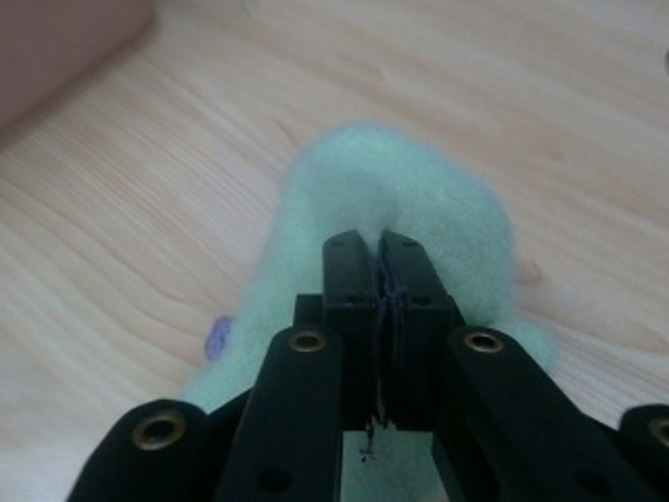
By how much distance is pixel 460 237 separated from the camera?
0.12m

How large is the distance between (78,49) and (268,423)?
24.0cm

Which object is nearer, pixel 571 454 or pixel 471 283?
pixel 571 454

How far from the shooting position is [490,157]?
8.41 inches

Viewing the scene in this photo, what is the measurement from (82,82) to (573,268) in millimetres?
255

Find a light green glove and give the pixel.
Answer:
[394, 183]

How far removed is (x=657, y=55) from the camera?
247mm

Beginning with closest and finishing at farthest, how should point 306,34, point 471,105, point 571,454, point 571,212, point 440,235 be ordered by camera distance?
point 571,454 < point 440,235 < point 571,212 < point 471,105 < point 306,34

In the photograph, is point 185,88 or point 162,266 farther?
point 185,88

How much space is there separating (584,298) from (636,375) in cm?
3.2

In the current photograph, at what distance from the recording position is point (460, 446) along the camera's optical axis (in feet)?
0.22

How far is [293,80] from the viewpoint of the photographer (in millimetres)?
237

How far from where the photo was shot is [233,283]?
0.599ft

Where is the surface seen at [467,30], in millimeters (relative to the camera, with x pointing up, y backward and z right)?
(125, -257, 75)

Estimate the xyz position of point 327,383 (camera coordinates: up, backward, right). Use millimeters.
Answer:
(-17, -58, -1)

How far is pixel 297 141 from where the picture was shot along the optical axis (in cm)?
21.8

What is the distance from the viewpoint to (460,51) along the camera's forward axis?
0.25m
